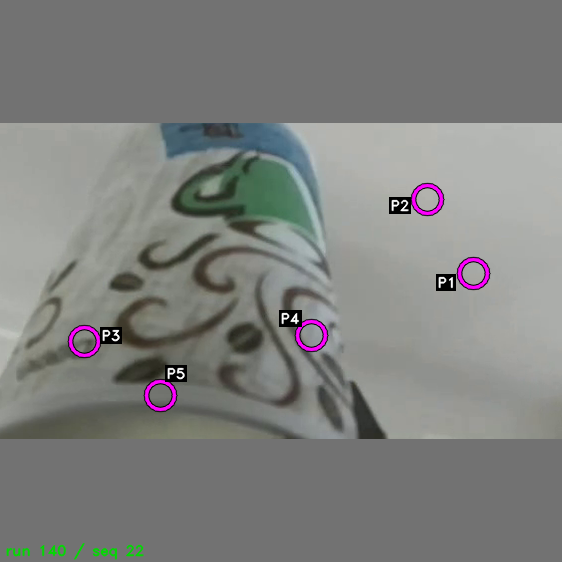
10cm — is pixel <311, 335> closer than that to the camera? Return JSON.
{"value": false}
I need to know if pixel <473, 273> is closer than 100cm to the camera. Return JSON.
{"value": true}
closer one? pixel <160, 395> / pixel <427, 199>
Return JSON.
{"value": "pixel <160, 395>"}
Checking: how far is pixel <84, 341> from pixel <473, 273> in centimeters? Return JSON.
{"value_cm": 37.1}
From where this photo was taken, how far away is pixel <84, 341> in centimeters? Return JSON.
{"value_cm": 12.6}
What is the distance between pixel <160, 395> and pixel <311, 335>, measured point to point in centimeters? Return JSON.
{"value_cm": 3.6}
